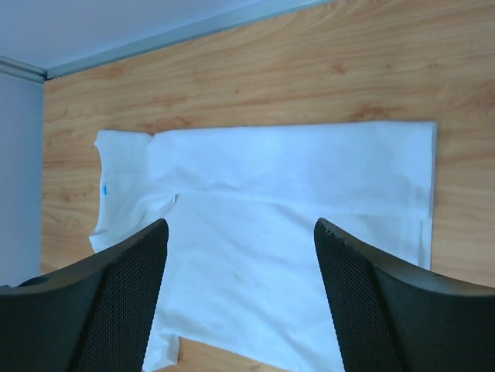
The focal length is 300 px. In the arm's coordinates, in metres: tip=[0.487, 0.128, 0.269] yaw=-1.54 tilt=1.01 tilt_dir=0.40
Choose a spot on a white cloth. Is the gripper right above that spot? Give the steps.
White cloth: at (241, 194)
Going straight down, the gripper lands at: (346, 209)
Error right in the picture ≈ -0.147 m
Error up in the picture ≈ 0.020 m
Picture right, in the arm's axes = (cos(yaw), sin(yaw)) = (cos(-1.54), sin(-1.54)) = (0.031, -1.000)
Picture up, in the arm's axes = (-sin(yaw), cos(yaw)) = (1.000, 0.031)
Move = error right · picture right + error up · picture up = -0.147 · (0.031, -1.000) + 0.020 · (1.000, 0.031) = (0.015, 0.148) m
Target = tip + move = (0.487, 0.128) + (0.015, 0.148) = (0.502, 0.276) m
Distance to move = √(0.015² + 0.148²) = 0.149 m
Lined up (within 0.02 m)? 0.149 ≥ 0.02, so no
